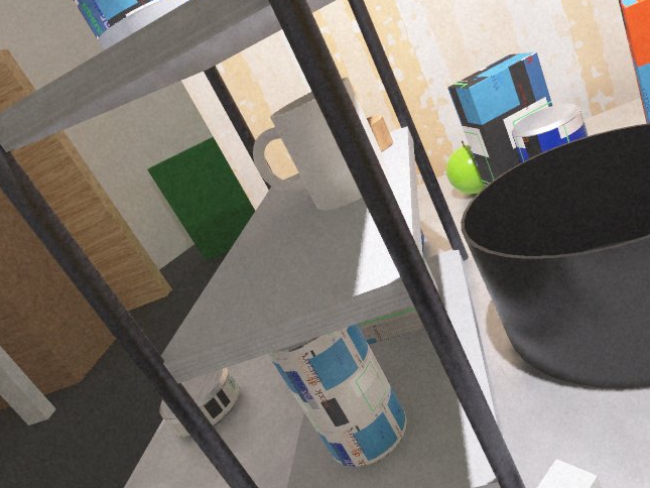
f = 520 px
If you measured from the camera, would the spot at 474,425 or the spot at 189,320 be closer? The spot at 474,425
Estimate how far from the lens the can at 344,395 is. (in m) Approximately 0.354 m
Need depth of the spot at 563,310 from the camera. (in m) Approximately 0.347 m
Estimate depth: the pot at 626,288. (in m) Approximately 0.318 m
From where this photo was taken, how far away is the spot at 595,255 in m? Approximately 0.314 m
